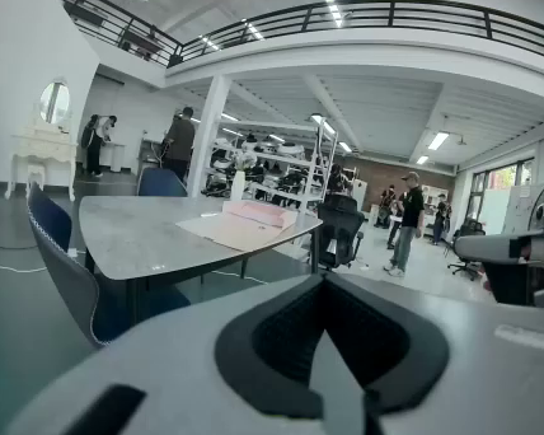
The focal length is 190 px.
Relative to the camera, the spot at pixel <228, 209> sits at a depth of 38.7 in.
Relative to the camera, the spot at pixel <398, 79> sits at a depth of 70.7 in.
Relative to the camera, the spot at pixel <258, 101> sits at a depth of 164.2 in.
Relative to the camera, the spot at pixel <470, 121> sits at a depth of 74.5 in.
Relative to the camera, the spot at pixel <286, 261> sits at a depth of 87.1 in.
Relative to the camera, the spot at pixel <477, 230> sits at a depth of 91.9 in.
